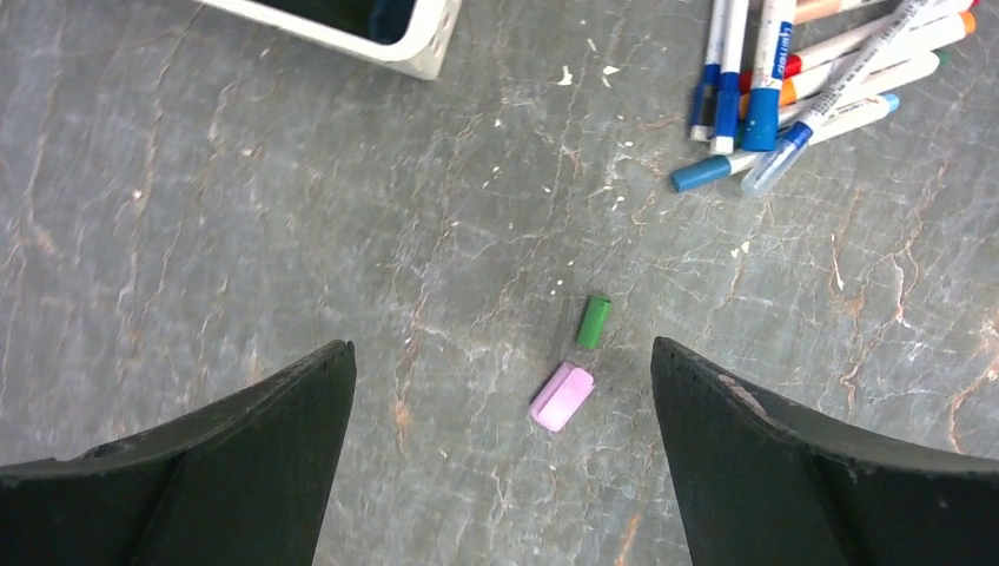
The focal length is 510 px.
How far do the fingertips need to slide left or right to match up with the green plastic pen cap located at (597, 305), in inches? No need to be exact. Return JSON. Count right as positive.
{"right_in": 2}

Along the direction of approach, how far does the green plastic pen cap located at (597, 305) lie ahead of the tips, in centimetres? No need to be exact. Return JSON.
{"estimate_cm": 10}

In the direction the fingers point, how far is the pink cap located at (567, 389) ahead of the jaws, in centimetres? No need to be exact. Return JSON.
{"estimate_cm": 6}

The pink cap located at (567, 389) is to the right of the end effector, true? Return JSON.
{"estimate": true}

